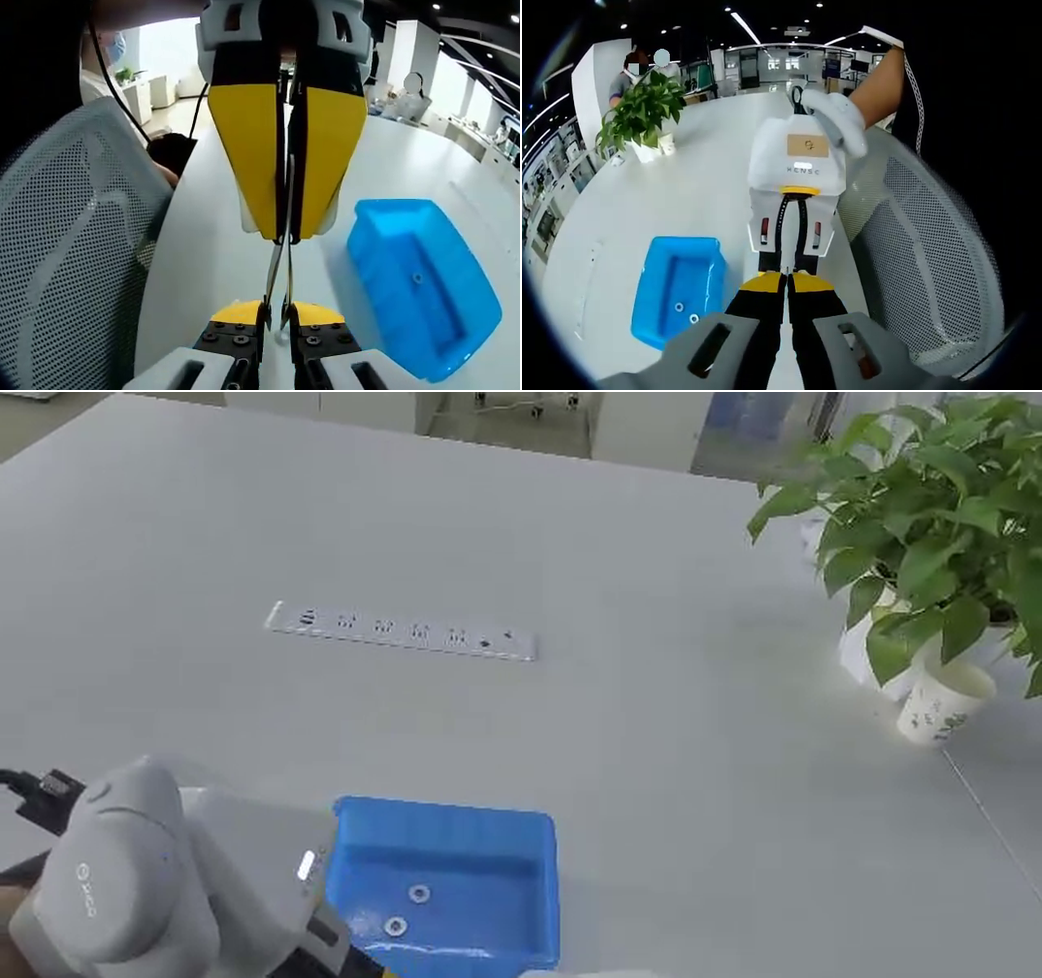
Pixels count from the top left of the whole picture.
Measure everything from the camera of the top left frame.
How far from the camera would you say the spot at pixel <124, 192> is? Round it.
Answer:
about 19 centimetres
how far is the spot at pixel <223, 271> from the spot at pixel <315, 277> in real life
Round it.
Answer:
about 8 centimetres
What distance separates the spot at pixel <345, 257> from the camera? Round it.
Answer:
about 18 centimetres
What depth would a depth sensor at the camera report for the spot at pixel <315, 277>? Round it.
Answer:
about 17 centimetres
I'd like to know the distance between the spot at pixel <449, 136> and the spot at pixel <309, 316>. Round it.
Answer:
about 320 centimetres
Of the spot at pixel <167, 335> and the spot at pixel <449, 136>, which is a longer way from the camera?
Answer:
the spot at pixel <449, 136>
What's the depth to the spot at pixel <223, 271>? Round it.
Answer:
about 17 centimetres
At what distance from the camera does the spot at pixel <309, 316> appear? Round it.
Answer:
about 8 centimetres
